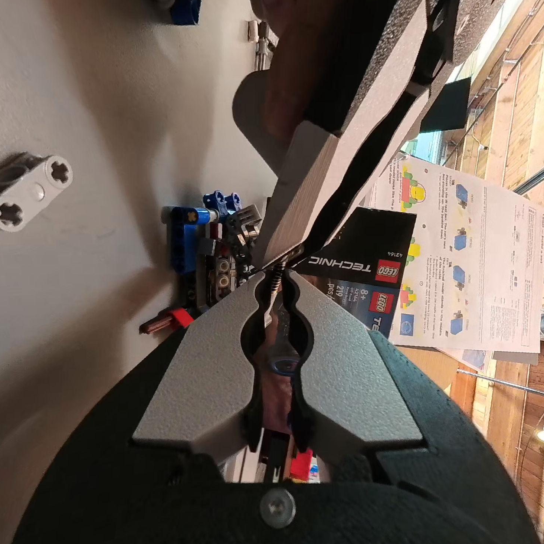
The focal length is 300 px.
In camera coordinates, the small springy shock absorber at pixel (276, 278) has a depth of 13.5 centimeters.
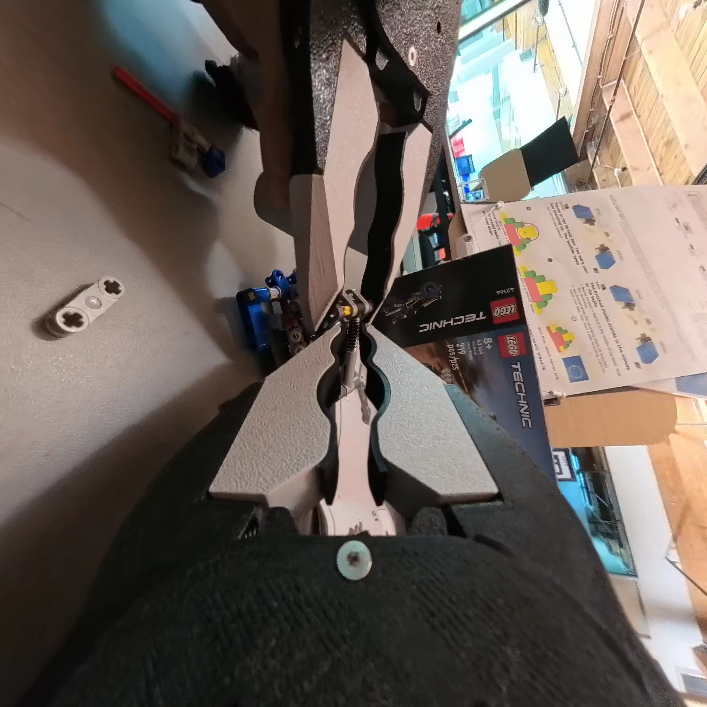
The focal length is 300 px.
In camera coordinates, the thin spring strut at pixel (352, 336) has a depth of 13.5 centimeters.
